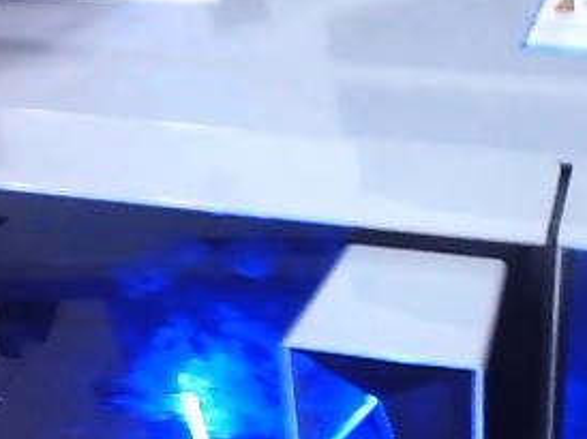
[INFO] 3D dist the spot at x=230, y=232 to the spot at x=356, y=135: 3.9 cm
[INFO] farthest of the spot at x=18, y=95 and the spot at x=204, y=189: the spot at x=18, y=95
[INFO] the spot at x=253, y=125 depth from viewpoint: 23.5 cm
